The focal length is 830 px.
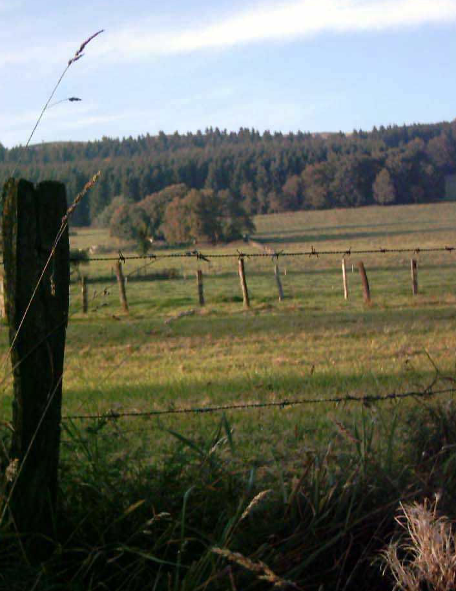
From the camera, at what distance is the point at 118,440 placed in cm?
535

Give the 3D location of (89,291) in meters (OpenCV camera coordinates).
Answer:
(-4.64, -0.12, 27.53)

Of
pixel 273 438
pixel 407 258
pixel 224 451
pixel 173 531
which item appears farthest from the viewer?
pixel 407 258

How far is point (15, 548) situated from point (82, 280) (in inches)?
593

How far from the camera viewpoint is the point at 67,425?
11.1ft

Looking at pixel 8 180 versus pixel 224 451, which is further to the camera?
pixel 224 451

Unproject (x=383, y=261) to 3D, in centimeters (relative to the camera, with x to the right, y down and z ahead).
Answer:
(868, -188, 4681)

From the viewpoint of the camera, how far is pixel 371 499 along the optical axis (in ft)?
10.1

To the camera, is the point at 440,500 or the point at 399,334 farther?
the point at 399,334

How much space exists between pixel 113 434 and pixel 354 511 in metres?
1.04

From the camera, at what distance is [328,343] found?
14710 mm

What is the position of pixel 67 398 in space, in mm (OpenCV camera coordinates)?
(-1641, 1053, 8354)

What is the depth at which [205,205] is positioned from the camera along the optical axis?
65.4m

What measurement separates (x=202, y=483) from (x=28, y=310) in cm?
89

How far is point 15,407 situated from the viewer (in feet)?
9.39

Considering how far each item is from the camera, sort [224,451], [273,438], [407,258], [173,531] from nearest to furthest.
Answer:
[173,531], [224,451], [273,438], [407,258]

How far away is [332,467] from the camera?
322 cm

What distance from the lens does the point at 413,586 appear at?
2.52 m

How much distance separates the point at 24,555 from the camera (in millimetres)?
2568

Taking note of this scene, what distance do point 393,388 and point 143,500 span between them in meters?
5.51

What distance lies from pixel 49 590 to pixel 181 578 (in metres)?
0.45

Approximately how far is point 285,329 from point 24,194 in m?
15.6

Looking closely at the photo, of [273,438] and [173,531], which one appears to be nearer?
[173,531]
